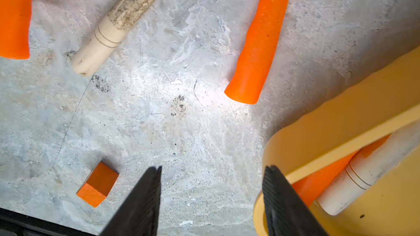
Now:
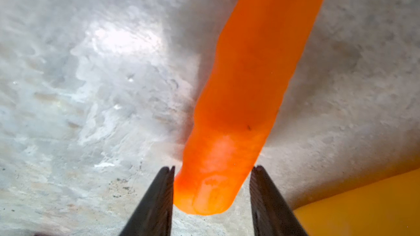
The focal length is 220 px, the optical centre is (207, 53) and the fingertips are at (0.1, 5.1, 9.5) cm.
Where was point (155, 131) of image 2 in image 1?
[209, 58]
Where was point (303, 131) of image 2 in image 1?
[278, 63]
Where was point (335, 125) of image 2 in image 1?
[293, 61]
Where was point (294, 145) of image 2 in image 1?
[274, 74]
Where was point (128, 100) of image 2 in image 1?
[202, 36]
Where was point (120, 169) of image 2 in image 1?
[183, 87]
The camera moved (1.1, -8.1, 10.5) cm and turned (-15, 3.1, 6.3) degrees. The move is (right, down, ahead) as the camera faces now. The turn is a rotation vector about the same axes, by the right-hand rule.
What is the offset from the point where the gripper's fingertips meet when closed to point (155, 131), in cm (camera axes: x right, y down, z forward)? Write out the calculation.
In image 1: (209, 58)
Lens distortion: small
Without the rotation = (209, 58) rotated by (15, -3.1, -6.3) degrees = (194, 0)
Shift in y = 0 - 131 = -131 px
Pixels from centre = 0 - 53 = -53 px
Depth = (focal length × move down - pixels from centre × move ahead) / shift = (220 × (-8.1) - (-53) × 10.5) / (-131) = (-1782 - (-556.5)) / (-131) = -1225.5 / (-131) = 9.4 cm
Right of the camera ≈ -2.2 cm
Down from the camera ≈ 3.1 cm
From the fingertips = (right, down, depth) - fingertips = (-2.2, 3.1, 9.4) - (0.1, 5.1, 9.5) = (-2.3, -2.0, -0.1) cm
Between the fingers? no
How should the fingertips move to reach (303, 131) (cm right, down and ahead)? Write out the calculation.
In image 1: (278, 63)
Lens distortion: small
Without the rotation = (278, 63) rotated by (15, -3.1, -6.3) degrees = (264, -2)
Shift in y = -2 - 131 = -133 px
Pixels from centre = -2 - 53 = -55 px
Depth = (focal length × move down - pixels from centre × move ahead) / shift = (220 × (-8.1) - (-55) × 10.5) / (-133) = (-1782 - (-577.5)) / (-133) = -1204.5 / (-133) = 9.1 cm
Right of the camera ≈ 3.9 cm
Down from the camera ≈ 3.0 cm
From the fingertips = (right, down, depth) - fingertips = (3.9, 3.0, 9.1) - (0.1, 5.1, 9.5) = (3.8, -2.1, -0.4) cm
Between the fingers? no
